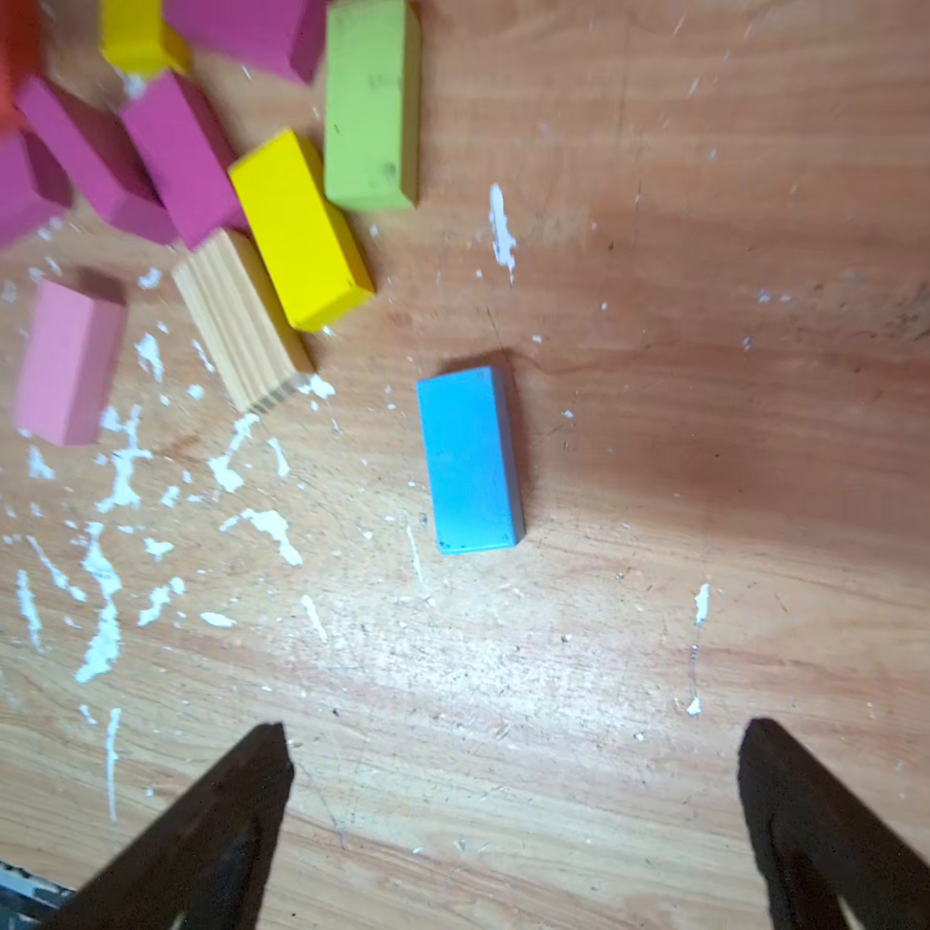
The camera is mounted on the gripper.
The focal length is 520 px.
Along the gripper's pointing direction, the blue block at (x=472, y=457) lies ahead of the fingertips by 3.8 inches.
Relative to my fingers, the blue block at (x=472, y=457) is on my left.
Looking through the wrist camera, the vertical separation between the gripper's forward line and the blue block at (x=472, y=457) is 0.3 inches up.
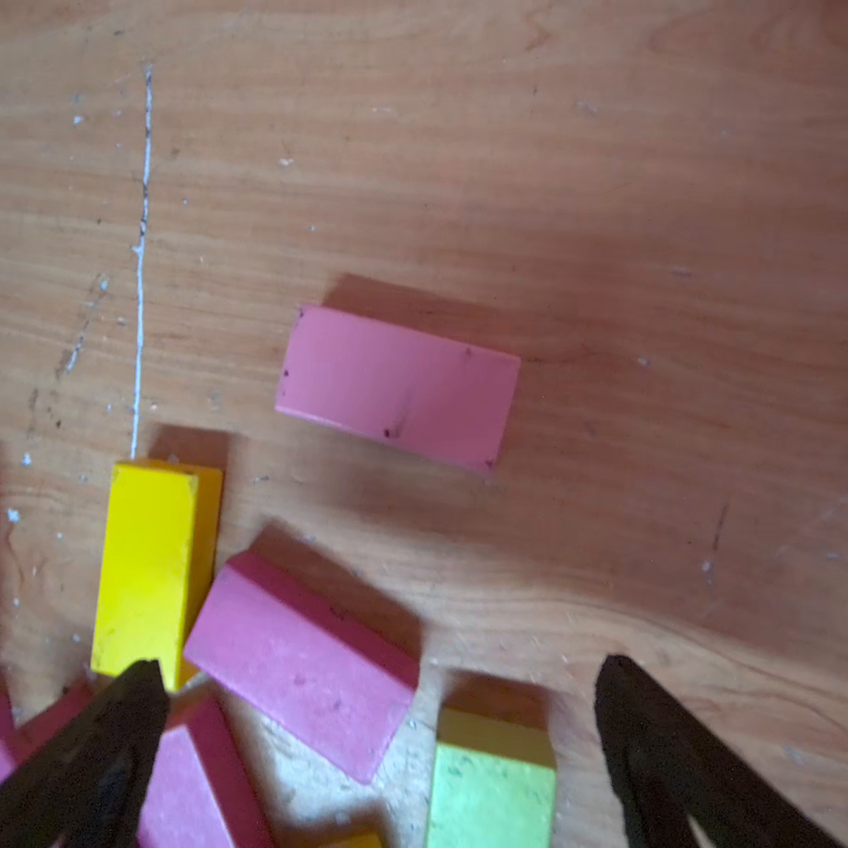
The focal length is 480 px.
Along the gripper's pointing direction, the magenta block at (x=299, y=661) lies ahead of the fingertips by 0.9 inches.
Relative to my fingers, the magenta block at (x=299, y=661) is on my left.
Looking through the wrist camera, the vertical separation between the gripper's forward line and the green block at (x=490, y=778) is 1.6 inches down.
